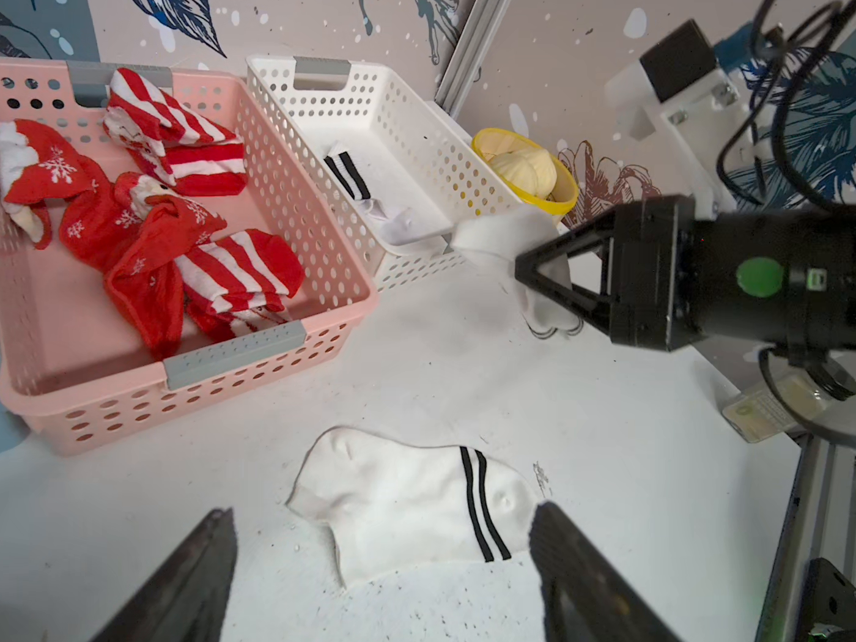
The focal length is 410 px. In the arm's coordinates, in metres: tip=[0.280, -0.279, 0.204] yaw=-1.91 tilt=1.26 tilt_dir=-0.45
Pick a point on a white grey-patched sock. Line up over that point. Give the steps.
White grey-patched sock: pixel (411, 507)
Going straight down, the gripper lands at: (262, 635)
Gap right in the picture ≈ 0.092 m
Gap up in the picture ≈ 0.071 m
Picture right, in the arm's axes = (cos(yaw), sin(yaw)) = (cos(-1.91), sin(-1.91)) = (-0.333, -0.943)
Picture up, in the arm's axes = (-sin(yaw), cos(yaw)) = (0.943, -0.333)
Move = gap right · picture right + gap up · picture up = 0.092 · (-0.333, -0.943) + 0.071 · (0.943, -0.333) = (0.036, -0.110) m
Goal = tip + move = (0.280, -0.279) + (0.036, -0.110) = (0.316, -0.389) m
Length of the move = √(0.036² + (-0.110)²) = 0.116 m
Already lined up (within 0.02 m)? 0.116 ≥ 0.02, so no
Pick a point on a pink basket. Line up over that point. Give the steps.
Pink basket: pixel (57, 326)
Going straight down, the gripper lands at: (262, 635)
Gap right in the picture ≈ -0.173 m
Gap up in the picture ≈ 0.153 m
Picture right, in the arm's axes = (cos(yaw), sin(yaw)) = (cos(-1.91), sin(-1.91)) = (-0.333, -0.943)
Picture up, in the arm's axes = (-sin(yaw), cos(yaw)) = (0.943, -0.333)
Move = gap right · picture right + gap up · picture up = -0.173 · (-0.333, -0.943) + 0.153 · (0.943, -0.333) = (0.202, 0.112) m
Goal = tip + move = (0.280, -0.279) + (0.202, 0.112) = (0.482, -0.167) m
Length of the move = √(0.202² + 0.112²) = 0.231 m
Already lined up (within 0.02 m)? 0.231 ≥ 0.02, so no
